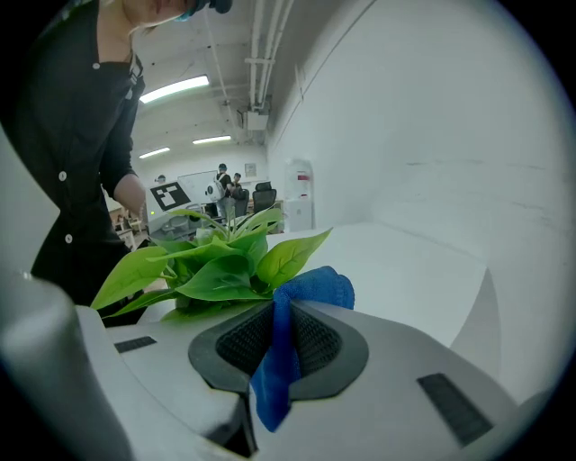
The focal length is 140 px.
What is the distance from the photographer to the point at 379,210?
665 mm

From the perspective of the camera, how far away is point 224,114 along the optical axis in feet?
9.487

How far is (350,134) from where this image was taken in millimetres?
757

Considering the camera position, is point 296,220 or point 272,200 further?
point 272,200

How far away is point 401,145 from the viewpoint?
0.448 m

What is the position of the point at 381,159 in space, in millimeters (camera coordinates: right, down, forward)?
(487, -375, 583)

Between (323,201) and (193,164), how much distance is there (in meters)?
5.625

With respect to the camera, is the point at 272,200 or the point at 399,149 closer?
the point at 399,149

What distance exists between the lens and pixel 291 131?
1.928m

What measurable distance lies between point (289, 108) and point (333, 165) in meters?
1.691

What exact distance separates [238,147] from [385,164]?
18.749ft

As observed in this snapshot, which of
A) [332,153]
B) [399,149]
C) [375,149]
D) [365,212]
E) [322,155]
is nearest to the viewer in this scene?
[399,149]

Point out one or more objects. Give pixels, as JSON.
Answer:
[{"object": "blue cloth", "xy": [317, 286]}]

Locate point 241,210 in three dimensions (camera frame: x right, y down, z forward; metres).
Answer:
(-0.660, -0.309, 1.893)

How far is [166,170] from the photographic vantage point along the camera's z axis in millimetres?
4157

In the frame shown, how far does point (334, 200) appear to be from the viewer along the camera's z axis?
1114 millimetres

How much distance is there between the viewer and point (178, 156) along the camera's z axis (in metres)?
4.131

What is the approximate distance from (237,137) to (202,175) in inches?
81.29
